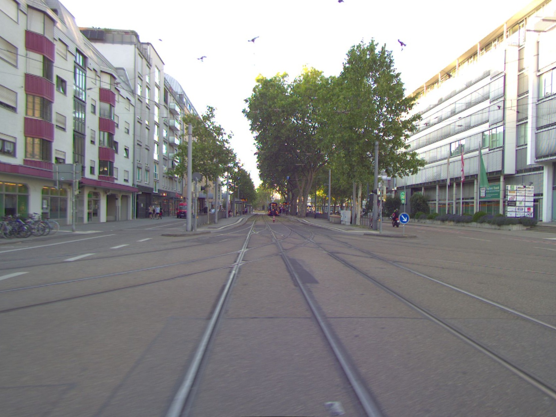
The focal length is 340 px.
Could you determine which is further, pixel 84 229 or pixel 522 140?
pixel 522 140

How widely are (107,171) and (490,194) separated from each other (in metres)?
48.9

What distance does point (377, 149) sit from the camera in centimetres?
2798

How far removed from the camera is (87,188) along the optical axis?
3178 centimetres

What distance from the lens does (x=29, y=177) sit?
77.5 feet

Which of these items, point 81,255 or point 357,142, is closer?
point 81,255

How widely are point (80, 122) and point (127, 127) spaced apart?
10671mm

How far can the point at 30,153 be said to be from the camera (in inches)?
1001

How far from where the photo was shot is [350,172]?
91.4ft

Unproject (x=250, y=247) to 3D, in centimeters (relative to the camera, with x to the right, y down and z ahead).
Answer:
(-111, 150, 1382)

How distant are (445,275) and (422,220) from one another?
44.3 meters

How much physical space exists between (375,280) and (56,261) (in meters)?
8.42

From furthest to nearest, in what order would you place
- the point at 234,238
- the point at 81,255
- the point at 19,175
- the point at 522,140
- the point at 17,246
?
the point at 522,140 → the point at 19,175 → the point at 234,238 → the point at 17,246 → the point at 81,255

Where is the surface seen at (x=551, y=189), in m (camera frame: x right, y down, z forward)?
(31.59, -2.05, 39.37)

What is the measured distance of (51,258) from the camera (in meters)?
9.75

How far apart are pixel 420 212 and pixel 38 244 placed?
161 feet

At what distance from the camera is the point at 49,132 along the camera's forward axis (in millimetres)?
24527

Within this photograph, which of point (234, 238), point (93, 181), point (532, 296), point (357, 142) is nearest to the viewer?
point (532, 296)

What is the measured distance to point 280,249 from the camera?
13.2 metres

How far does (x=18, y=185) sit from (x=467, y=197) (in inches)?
2262

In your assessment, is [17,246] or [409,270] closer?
[409,270]

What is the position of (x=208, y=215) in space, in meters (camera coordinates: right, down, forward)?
(-7.15, 0.76, 35.31)

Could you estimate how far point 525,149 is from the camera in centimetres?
3970
